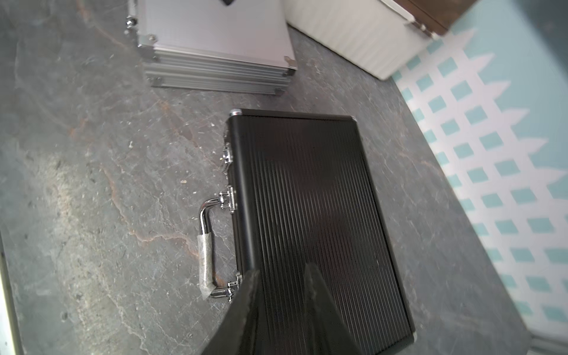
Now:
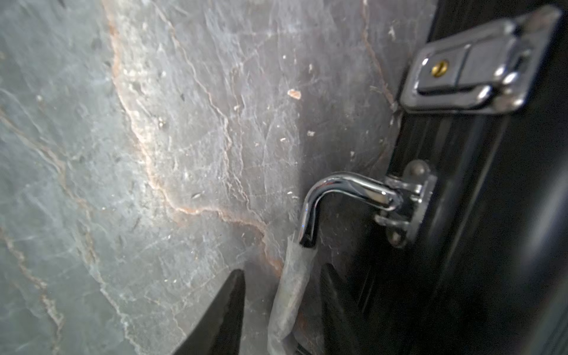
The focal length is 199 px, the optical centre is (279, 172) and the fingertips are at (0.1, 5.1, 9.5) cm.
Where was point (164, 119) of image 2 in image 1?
[133, 206]
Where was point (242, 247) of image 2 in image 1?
[177, 250]
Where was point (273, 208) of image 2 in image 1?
[187, 227]
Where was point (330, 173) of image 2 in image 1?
[208, 204]
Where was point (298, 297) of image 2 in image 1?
[207, 258]
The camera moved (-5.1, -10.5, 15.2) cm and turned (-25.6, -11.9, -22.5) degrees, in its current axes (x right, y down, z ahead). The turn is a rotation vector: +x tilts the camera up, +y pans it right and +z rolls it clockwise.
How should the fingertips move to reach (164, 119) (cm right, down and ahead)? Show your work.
Match in image 1: (133, 206)
Lens distortion: small, but non-square pixels can throw off triangulation
Estimated depth ≈ 8.5 cm
Right of the camera ≈ -4.9 cm
Down from the camera ≈ -2.1 cm
From the fingertips = (right, down, depth) − fingertips = (-4.9, -2.1, 8.5) − (0.1, 5.1, 9.5) = (-5.0, -7.2, -1.0) cm
Would closing now pinch that exact spot? no
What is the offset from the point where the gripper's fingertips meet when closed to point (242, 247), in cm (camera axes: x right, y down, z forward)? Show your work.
Match in image 1: (177, 250)
Lens distortion: small
With the camera's turn undone = (177, 250) rotated by (25.6, 11.9, 22.5) degrees = (224, 125)
Disparity in y = 125 − 247 = -122 px
Pixels from centre = 125 − 172 = -47 px
Depth = (focal length × move down − pixels from centre × move ahead) ÷ disparity = (199 × (-10.5) − (-47) × 15.2) ÷ (-122) = (-2089.5 − (-714.4)) ÷ (-122) = -1375.1 ÷ (-122) = 11.3 cm
Right of the camera ≈ -2.1 cm
Down from the camera ≈ 4.0 cm
From the fingertips = (right, down, depth) − fingertips = (-2.1, 4.0, 11.3) − (0.1, 5.1, 9.5) = (-2.2, -1.1, 1.8) cm
Would closing now pinch that exact spot? no
